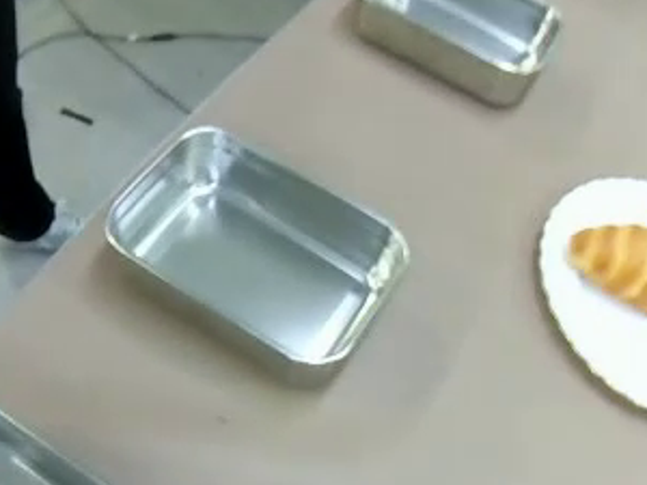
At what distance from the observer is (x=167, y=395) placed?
1.629 ft

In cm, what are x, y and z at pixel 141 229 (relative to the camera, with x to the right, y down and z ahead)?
(-12.8, -1.0, 54.5)

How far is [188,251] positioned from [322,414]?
0.15 metres

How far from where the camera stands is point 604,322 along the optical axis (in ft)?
1.91

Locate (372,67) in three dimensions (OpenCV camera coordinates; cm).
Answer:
(4.6, -16.0, 70.7)

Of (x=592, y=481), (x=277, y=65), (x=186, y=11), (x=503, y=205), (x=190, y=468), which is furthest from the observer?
(x=186, y=11)

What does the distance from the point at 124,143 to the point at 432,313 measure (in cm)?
135.6

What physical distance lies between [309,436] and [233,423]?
0.164 ft

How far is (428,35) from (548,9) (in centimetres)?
14.6

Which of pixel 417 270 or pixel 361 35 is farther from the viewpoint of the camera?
pixel 361 35

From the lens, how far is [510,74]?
664 mm

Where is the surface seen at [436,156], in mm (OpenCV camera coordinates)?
(96, -74, 658)

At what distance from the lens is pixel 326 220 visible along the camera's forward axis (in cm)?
55.9

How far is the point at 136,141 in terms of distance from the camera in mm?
1789

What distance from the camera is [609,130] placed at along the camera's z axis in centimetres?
72.2

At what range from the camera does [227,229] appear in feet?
1.89

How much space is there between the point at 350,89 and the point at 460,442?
0.33 m

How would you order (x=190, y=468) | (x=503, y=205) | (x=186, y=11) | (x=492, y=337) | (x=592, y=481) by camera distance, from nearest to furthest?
(x=190, y=468) < (x=592, y=481) < (x=492, y=337) < (x=503, y=205) < (x=186, y=11)

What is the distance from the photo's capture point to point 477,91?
697 mm

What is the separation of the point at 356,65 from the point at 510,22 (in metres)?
0.18

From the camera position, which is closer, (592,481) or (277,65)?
(592,481)

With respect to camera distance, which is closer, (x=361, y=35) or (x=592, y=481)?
(x=592, y=481)

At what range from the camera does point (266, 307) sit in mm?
543
